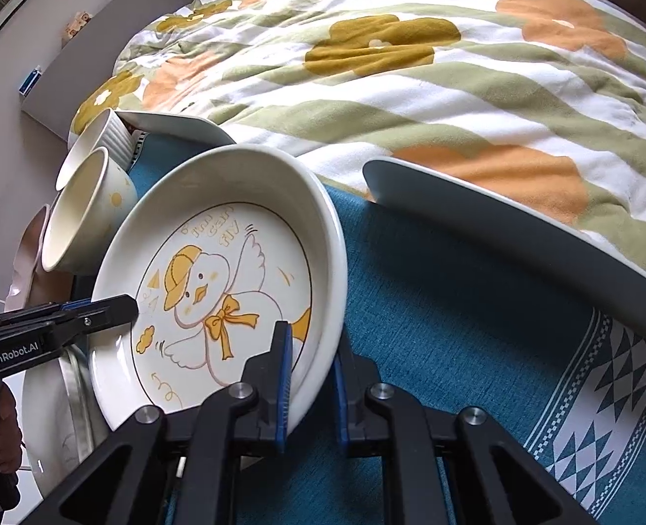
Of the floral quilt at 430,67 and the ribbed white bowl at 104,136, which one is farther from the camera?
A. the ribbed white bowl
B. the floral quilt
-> B
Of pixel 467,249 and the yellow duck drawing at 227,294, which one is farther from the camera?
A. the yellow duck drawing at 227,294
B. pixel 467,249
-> A
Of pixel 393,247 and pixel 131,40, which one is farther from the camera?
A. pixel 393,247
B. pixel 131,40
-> B
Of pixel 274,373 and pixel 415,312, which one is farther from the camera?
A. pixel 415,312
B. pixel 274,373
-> A
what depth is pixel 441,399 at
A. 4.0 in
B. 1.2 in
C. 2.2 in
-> A
